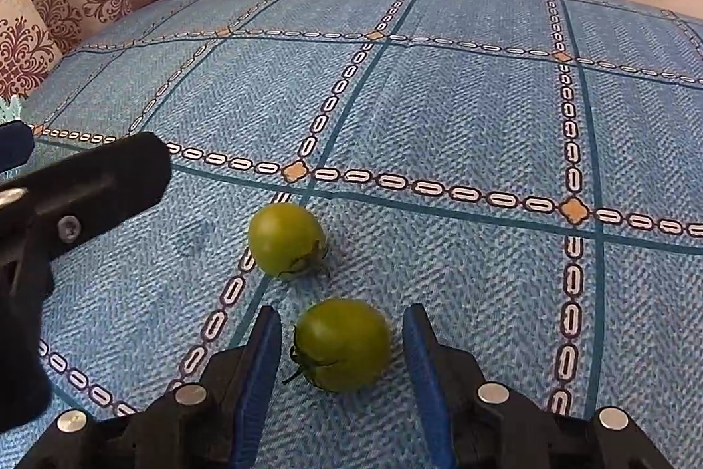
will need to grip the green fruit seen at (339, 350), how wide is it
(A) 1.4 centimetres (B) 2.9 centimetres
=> B
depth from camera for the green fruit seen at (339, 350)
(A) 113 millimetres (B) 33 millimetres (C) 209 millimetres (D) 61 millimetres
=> A
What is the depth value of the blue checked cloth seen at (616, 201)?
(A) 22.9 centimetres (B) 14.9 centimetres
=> B
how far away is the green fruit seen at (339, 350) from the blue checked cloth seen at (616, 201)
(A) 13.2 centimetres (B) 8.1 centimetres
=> A
